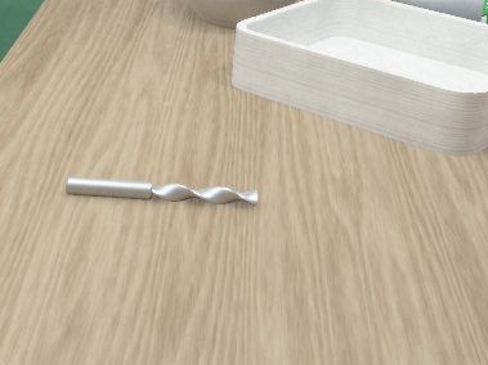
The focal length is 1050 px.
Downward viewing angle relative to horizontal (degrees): 25
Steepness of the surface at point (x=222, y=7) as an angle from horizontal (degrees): 57
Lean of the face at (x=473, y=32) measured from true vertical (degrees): 0
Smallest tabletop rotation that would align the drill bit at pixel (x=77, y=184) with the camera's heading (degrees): 85
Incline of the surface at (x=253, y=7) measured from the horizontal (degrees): 59
